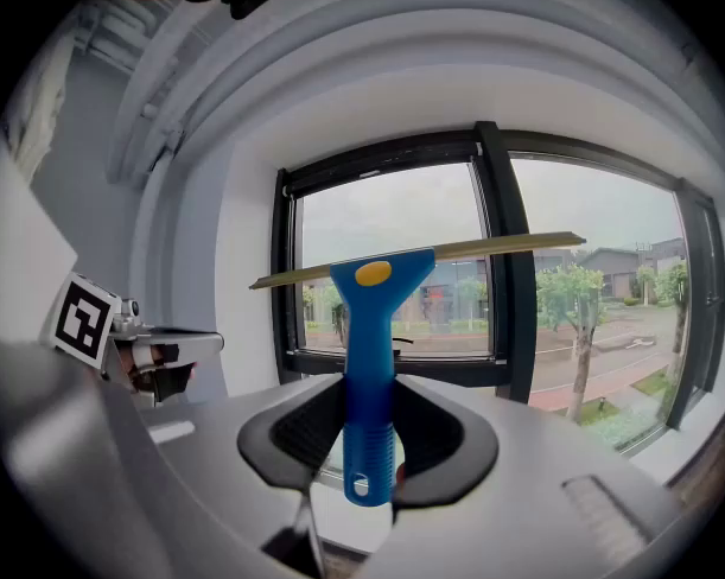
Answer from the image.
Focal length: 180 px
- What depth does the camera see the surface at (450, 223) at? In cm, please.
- Roughly 60.9 cm.
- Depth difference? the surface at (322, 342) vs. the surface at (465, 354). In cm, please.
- Approximately 24.8 cm.
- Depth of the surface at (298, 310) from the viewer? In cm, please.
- That's 77.3 cm.
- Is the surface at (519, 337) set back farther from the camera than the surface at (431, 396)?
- yep
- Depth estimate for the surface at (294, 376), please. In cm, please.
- It's about 73.2 cm away.
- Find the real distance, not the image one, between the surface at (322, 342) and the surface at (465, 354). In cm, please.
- Roughly 59.3 cm.
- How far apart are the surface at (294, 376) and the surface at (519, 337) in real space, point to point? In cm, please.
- It's about 86.5 cm.
